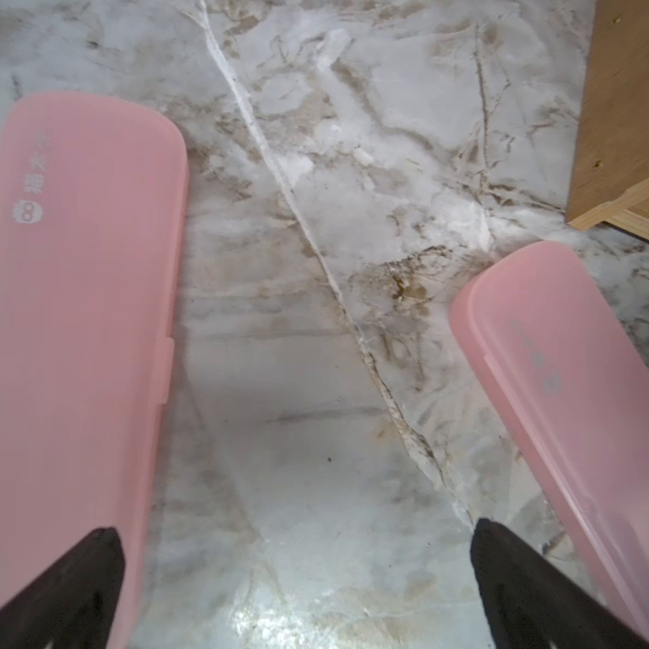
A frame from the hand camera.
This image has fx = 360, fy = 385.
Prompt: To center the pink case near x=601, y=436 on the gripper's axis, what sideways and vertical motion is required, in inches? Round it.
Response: The gripper should go 6 in right and 1 in down.

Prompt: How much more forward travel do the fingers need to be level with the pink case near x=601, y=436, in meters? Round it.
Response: Around 0.07 m to go.

